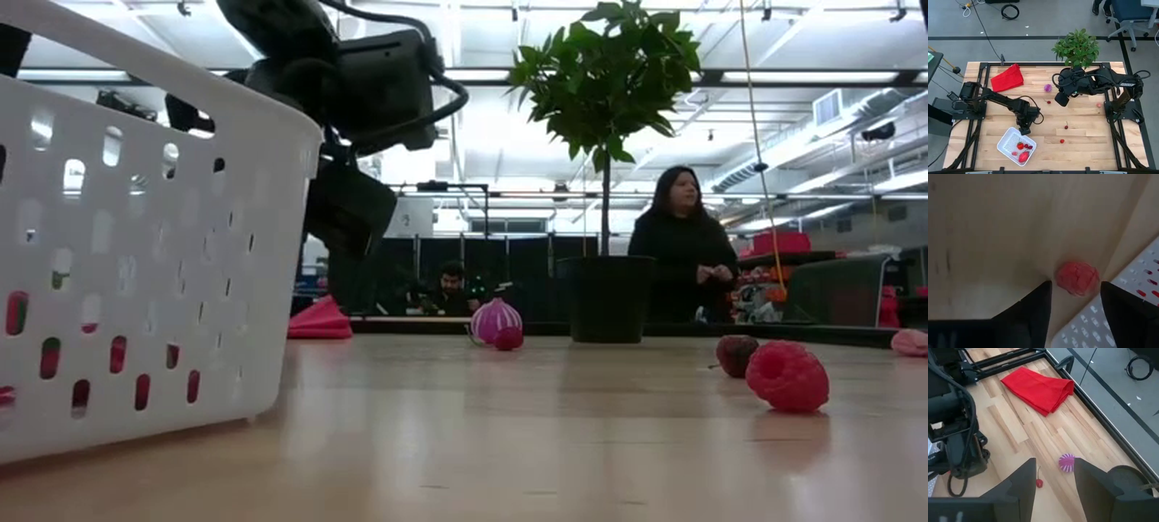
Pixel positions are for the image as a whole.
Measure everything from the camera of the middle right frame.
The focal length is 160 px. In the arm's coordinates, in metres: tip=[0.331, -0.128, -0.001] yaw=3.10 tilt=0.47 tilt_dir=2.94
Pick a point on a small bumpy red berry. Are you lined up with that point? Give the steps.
Small bumpy red berry: pixel (1077, 278)
Where the gripper would land: (1076, 289)
Error right in the image: about -0.001 m
Error up in the image: about 0.012 m
Image right, in the arm's axes = (cos(yaw), sin(yaw)) = (cos(3.10), sin(3.10)) = (-0.999, 0.042)
Image up, in the arm's axes = (-sin(yaw), cos(yaw)) = (-0.042, -0.999)
Move = error right * image right + error up * image up = -0.001 * (-0.999, 0.042) + 0.012 * (-0.042, -0.999) = (0.000, -0.012) m
Target = tip + move = (0.331, -0.128) + (0.000, -0.012) = (0.331, -0.140) m
Distance to move = sqrt(0.000^2 + (-0.012)^2) = 0.012 m
Lined up (within 0.02 m)? 0.012 < 0.02, so yes
